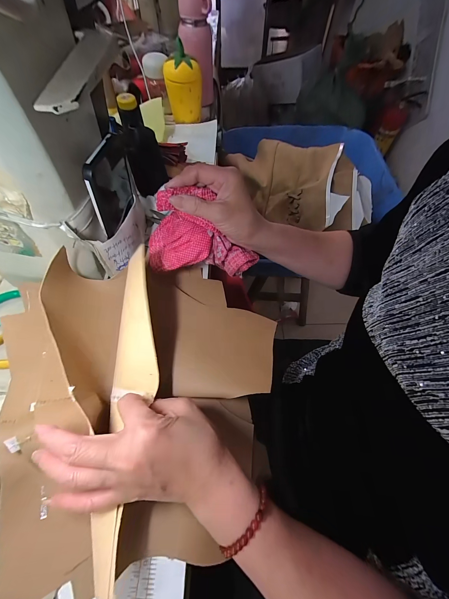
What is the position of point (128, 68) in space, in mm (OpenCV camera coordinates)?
(-229, -552, 577)

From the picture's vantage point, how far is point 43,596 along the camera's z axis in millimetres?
216

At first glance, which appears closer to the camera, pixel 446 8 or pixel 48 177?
pixel 48 177

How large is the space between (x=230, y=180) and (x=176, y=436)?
0.25 m

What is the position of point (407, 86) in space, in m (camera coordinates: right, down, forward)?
(0.989, -1.151, 1.296)

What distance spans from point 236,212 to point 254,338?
16.8 centimetres

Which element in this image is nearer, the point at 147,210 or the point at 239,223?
the point at 239,223

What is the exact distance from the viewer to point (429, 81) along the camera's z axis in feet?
4.15

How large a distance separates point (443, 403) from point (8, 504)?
1.192 feet

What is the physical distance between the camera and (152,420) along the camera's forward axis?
0.19 m

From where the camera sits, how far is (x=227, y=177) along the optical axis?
0.861 ft

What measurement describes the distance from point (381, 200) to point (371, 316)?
0.63 m

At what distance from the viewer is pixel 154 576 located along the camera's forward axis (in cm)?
22.3

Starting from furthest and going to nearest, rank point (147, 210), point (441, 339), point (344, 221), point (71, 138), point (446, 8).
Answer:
point (446, 8) > point (344, 221) > point (147, 210) > point (71, 138) > point (441, 339)

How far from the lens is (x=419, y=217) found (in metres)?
0.19

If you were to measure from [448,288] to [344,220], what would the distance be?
0.38 m

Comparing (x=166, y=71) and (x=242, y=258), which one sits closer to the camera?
(x=242, y=258)

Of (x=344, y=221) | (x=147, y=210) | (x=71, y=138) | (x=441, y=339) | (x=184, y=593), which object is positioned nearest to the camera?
(x=441, y=339)

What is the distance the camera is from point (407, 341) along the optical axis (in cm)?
18.2

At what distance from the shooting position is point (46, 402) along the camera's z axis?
25.8cm

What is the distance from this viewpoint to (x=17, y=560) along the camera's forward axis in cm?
21.7

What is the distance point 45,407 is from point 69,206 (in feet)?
0.70

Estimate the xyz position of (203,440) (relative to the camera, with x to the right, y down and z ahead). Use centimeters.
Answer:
(-1.7, 11.7, 20.1)
